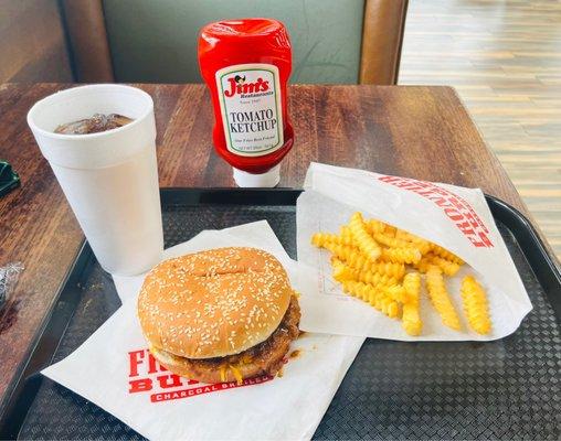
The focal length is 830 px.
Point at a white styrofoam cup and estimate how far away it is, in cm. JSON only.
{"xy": [107, 172], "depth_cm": 62.1}
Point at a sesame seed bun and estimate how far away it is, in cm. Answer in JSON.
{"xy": [213, 302], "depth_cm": 61.9}
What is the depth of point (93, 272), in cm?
69.4
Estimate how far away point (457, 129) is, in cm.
89.7
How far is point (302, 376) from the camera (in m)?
0.610
